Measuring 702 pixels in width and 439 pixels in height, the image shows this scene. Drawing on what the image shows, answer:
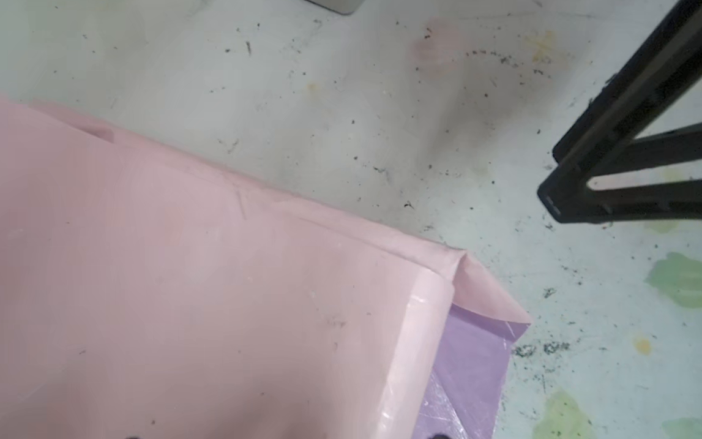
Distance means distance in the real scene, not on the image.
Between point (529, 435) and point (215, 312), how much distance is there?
0.552ft

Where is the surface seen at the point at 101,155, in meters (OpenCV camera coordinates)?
(-0.103, -0.025, 0.157)

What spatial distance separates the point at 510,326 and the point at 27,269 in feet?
0.747

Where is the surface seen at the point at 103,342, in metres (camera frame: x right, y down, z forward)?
(-0.091, 0.042, 0.138)

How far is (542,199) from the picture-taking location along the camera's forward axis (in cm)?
16.7

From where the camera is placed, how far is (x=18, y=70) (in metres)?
0.252

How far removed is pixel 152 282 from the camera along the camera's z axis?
0.476 feet

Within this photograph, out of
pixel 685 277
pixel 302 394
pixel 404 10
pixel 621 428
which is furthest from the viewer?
pixel 404 10

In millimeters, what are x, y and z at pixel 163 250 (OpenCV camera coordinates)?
(-72, 11, 148)

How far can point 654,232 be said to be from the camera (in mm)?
257

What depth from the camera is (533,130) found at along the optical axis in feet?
0.886

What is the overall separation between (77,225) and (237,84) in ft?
0.473

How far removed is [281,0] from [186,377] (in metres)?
0.244

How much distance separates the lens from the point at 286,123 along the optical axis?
257 millimetres

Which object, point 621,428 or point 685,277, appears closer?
point 621,428

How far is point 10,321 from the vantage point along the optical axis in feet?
0.456

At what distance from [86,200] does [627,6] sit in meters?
0.344

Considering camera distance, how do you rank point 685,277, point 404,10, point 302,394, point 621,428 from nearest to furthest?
point 302,394 < point 621,428 < point 685,277 < point 404,10

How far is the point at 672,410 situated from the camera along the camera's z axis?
228 millimetres

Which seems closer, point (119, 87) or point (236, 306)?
point (236, 306)

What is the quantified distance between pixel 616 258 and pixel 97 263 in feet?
0.854

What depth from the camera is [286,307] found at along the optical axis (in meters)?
0.145

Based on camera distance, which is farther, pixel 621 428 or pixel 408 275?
pixel 621 428
